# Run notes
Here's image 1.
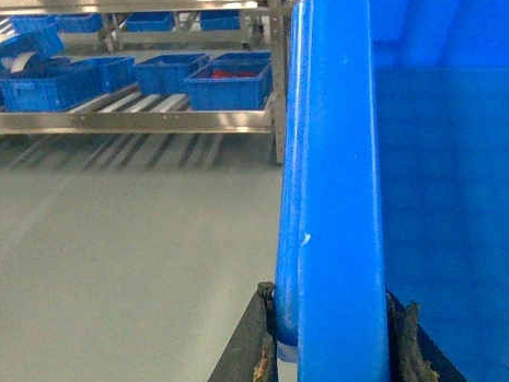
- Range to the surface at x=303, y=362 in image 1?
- about 2.8 inches
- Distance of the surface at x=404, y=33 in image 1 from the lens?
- about 10.6 inches
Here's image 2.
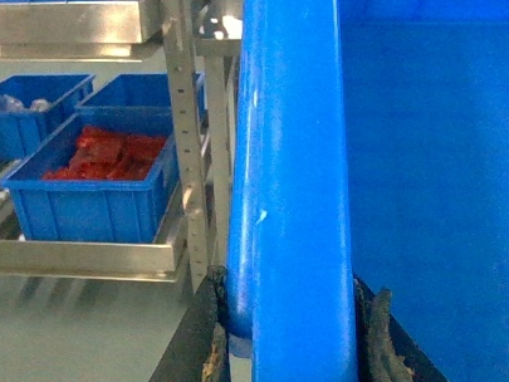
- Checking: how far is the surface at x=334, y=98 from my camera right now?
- about 3.6 inches
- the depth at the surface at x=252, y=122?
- about 3.7 inches
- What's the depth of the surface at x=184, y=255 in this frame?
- about 48.3 inches
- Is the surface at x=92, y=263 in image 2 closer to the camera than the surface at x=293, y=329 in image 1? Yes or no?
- no
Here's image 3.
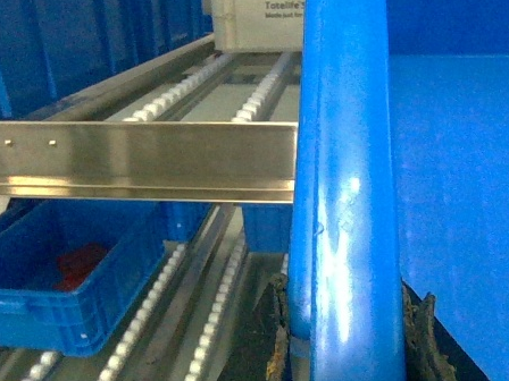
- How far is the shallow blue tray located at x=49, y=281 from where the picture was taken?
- about 44.6 inches
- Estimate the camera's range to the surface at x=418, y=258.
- about 9.1 inches
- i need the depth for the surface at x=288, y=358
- about 3.2 inches
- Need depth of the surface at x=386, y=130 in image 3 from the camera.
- about 3.5 inches
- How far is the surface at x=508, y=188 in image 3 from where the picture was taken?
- about 9.5 inches
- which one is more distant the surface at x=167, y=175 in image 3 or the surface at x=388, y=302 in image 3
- the surface at x=167, y=175 in image 3
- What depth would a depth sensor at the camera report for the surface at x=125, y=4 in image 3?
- about 37.1 inches
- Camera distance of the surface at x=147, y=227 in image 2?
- about 44.3 inches
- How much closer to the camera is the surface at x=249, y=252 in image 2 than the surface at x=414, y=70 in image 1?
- 8.2 inches
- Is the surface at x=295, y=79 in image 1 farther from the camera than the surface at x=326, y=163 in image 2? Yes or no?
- yes
